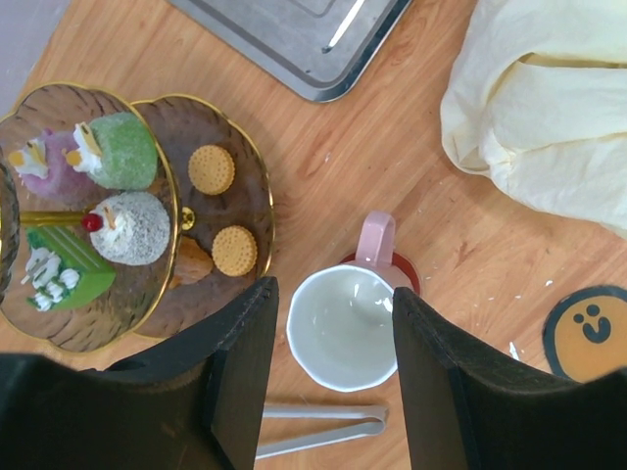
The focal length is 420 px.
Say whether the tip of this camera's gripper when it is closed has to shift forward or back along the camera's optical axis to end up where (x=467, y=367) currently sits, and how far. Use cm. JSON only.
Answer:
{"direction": "back", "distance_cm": 7.5}

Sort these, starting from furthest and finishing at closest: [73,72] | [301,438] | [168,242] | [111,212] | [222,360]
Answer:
[73,72], [301,438], [168,242], [111,212], [222,360]

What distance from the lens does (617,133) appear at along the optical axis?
0.23m

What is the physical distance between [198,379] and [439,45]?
1.194 ft

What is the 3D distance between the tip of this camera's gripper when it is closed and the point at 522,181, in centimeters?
18.6

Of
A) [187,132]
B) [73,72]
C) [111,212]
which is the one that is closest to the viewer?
[111,212]

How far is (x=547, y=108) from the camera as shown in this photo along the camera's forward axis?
247 mm

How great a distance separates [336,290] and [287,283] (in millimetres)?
125

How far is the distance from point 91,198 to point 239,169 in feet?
0.46

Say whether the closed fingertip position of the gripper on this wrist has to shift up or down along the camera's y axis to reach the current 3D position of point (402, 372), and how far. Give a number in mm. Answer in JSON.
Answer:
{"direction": "down", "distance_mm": 19}

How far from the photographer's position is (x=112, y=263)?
0.33 m

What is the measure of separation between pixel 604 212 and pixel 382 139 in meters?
0.19

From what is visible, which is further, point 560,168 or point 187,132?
point 187,132

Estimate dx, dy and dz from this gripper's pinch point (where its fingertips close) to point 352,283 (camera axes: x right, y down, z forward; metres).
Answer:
(0.019, 0.013, 0.143)

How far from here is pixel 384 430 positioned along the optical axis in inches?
15.04

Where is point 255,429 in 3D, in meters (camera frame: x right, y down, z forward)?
(-0.016, 0.053, 0.115)

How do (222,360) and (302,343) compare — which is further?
(302,343)

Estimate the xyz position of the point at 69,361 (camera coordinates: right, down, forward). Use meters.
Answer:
(-0.287, 0.149, 0.507)

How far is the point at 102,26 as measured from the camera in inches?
18.68

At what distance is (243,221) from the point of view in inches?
16.59

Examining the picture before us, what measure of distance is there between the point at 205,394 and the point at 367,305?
243mm

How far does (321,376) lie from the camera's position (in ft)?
0.92

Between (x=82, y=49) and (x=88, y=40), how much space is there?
12 millimetres

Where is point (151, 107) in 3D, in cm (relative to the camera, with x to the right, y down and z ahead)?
(-15.8, -12.5, 42.3)

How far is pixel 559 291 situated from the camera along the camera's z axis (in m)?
0.33

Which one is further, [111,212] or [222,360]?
[111,212]

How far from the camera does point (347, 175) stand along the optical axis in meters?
0.39
